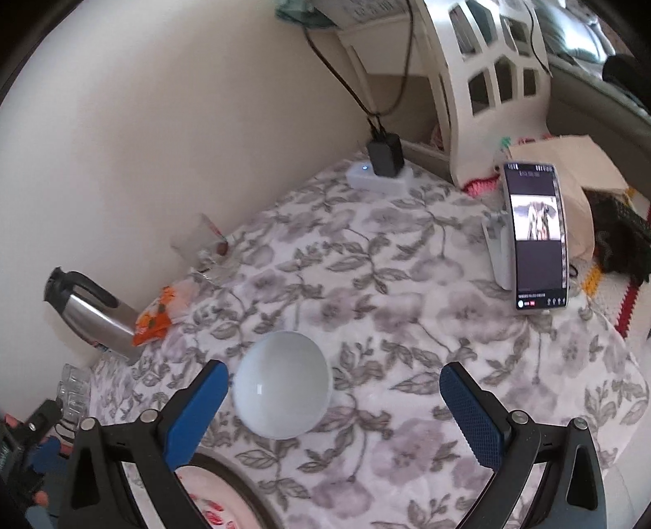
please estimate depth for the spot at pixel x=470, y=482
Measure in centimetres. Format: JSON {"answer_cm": 13.9}
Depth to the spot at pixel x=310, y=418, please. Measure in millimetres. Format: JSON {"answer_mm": 232}
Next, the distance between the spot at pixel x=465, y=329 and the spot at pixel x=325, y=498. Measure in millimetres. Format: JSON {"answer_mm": 235}
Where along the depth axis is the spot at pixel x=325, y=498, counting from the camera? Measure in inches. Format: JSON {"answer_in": 7.0}
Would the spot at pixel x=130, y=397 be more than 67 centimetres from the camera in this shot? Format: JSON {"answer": false}
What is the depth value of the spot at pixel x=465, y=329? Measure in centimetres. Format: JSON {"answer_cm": 23.5}
